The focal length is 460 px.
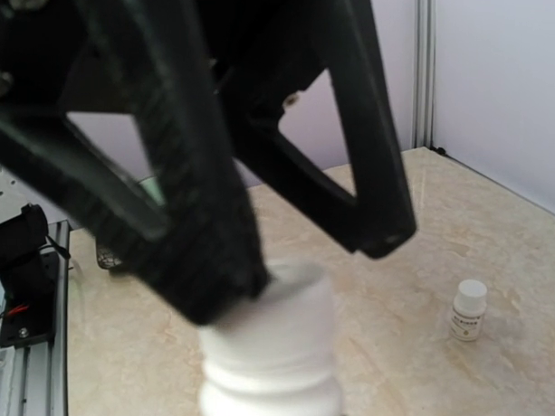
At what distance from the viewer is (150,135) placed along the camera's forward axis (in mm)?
64

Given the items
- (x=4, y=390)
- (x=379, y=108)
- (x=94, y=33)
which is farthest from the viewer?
(x=4, y=390)

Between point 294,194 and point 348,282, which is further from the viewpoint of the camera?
point 348,282

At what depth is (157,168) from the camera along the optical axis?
0.214ft

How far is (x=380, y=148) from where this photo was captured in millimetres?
108

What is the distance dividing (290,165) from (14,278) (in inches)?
20.96

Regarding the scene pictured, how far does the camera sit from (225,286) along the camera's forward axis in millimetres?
64

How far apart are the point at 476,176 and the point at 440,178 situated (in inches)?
2.68

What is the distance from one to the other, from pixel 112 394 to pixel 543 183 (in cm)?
70.8

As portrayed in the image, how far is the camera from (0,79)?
8.0cm

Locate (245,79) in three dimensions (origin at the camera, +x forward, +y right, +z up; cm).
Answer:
(13.5, -0.9, 3.8)

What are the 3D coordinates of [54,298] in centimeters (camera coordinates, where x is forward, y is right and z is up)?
(56.3, -29.1, -11.9)

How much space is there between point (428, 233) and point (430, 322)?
0.187m

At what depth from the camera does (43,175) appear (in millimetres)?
78

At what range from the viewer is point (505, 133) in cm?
76.6

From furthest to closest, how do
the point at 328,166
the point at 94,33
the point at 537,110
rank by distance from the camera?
the point at 328,166
the point at 537,110
the point at 94,33

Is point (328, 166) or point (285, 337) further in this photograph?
point (328, 166)

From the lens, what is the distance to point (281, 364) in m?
0.073

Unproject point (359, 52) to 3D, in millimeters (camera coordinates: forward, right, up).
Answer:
(111, 21, 39)

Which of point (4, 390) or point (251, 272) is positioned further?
point (4, 390)

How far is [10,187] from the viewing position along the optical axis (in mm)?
466

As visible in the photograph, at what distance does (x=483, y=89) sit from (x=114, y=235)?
0.853 meters

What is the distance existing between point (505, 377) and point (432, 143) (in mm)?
659
